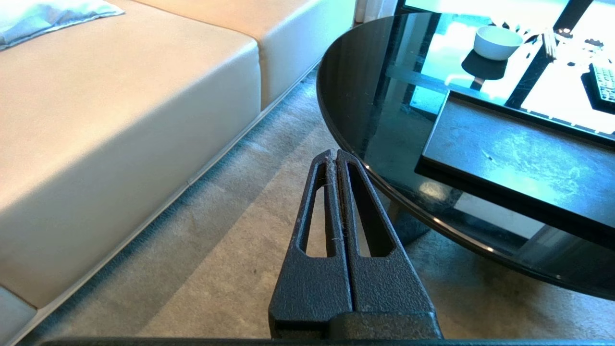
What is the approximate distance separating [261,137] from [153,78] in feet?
1.900

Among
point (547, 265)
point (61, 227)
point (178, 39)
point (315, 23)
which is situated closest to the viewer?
point (547, 265)

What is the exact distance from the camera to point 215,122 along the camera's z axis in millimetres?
870

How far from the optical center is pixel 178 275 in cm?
83.9

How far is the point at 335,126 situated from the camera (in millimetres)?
596

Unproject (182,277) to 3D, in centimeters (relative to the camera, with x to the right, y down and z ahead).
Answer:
(-33.4, 25.7, 83.7)

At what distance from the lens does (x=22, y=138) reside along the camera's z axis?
53.9 centimetres

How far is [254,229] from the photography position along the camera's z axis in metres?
0.955

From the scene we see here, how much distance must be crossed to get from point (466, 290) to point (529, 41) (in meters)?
0.737

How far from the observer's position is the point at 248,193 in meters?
1.047

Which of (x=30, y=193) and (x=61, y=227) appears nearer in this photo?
(x=30, y=193)

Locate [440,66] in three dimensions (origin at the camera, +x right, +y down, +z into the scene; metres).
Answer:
(0.330, -0.285, 0.781)

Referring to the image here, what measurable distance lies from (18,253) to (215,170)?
0.639m

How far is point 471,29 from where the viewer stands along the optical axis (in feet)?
3.138

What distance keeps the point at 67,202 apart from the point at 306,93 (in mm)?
1097

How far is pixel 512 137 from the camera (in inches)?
23.01

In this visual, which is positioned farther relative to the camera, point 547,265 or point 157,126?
point 157,126

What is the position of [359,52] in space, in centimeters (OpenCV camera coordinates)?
(13.1, -32.8, 80.5)

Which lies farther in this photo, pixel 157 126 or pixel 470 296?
pixel 470 296

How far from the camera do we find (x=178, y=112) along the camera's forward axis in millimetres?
707

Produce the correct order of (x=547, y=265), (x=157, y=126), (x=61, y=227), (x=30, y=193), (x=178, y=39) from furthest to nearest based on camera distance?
(x=178, y=39), (x=157, y=126), (x=61, y=227), (x=30, y=193), (x=547, y=265)

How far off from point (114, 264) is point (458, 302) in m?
0.930

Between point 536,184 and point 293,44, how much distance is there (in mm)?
871
